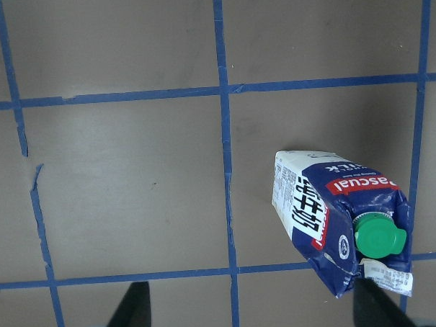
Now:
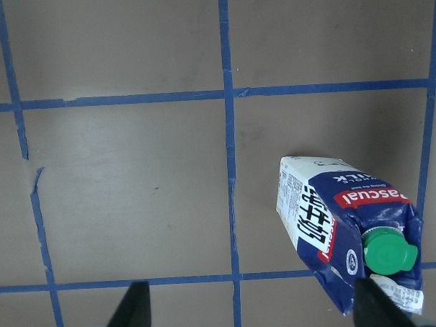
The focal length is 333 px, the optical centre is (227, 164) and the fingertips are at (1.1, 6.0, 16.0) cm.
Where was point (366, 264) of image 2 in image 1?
[357, 248]
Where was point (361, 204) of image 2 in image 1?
[352, 191]
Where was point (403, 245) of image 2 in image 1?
[392, 229]
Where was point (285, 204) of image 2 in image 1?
[280, 196]
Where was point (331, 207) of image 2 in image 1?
[324, 195]
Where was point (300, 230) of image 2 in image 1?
[294, 220]
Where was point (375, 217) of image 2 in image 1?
[365, 203]
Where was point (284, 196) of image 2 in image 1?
[279, 189]
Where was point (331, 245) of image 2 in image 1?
[324, 233]
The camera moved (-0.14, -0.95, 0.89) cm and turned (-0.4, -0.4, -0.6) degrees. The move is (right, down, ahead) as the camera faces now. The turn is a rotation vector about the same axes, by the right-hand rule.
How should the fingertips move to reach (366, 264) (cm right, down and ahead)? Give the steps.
Match in image 1: (357, 248)
Lens distortion: small
Corrected for the turn = (357, 248) rotated by (0.4, 0.4, 0.6) degrees = (359, 247)
Shift in y = 247 − 264 = -17 px
Pixels from centre = 247 − 164 = 83 px
Depth = (focal length × move down − pixels from centre × move ahead) / shift = (333 × (-0.95) − 83 × 0.89) / (-17) = (-316.35 − 73.87) / (-17) = -390.22 / (-17) = 23.0 cm
Right of the camera = (x − centre x) × depth / focal length = (366 − 227) × 23.0 / 333 = 9.6 cm
Down from the camera = (y − centre y) × depth / focal length = (264 − 164) × 23.0 / 333 = 6.9 cm
Offset = (right, down, depth) − fingertips = (9.6, 6.9, 23.0) − (1.1, 6.0, 16.0) = (8.5, 0.9, 7.0) cm
Is that point where the fingertips would close? no
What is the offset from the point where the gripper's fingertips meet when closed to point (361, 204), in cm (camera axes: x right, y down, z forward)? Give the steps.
Match in image 1: (352, 191)
Lens distortion: small
Corrected for the turn = (352, 191) rotated by (0.4, 0.4, 0.6) degrees = (354, 190)
Shift in y = 190 − 204 = -14 px
Pixels from centre = 190 − 164 = 26 px
Depth = (focal length × move down − pixels from centre × move ahead) / shift = (333 × (-0.95) − 26 × 0.89) / (-14) = (-316.35 − 23.14) / (-14) = -339.49 / (-14) = 24.2 cm
Right of the camera = (x − centre x) × depth / focal length = (361 − 227) × 24.2 / 333 = 9.7 cm
Down from the camera = (y − centre y) × depth / focal length = (204 − 164) × 24.2 / 333 = 2.9 cm
Offset = (right, down, depth) − fingertips = (9.7, 2.9, 24.2) − (1.1, 6.0, 16.0) = (8.6, -3.1, 8.2) cm
Is that point where the fingertips would close? no
